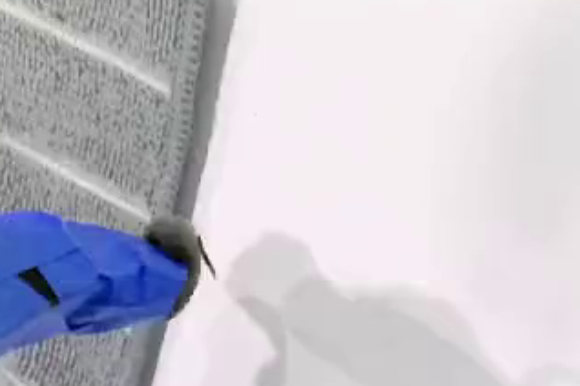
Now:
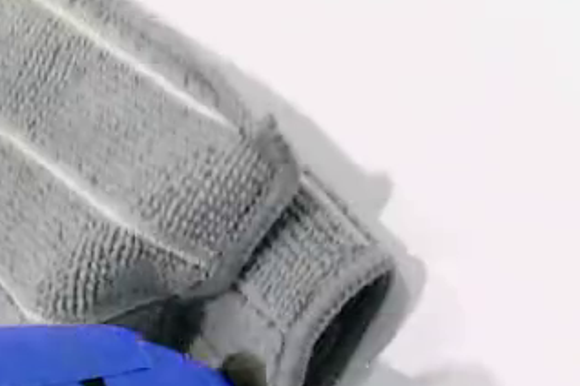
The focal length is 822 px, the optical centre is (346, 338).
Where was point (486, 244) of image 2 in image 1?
out of view
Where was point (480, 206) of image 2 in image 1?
out of view
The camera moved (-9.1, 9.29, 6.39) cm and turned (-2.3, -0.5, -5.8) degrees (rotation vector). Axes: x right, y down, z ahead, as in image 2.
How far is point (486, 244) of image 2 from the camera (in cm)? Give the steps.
Match in image 1: out of view, so can't triangulate
Depth ≈ 16.0 cm
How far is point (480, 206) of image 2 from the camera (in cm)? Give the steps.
Match in image 1: out of view, so can't triangulate
Depth ≈ 15.9 cm
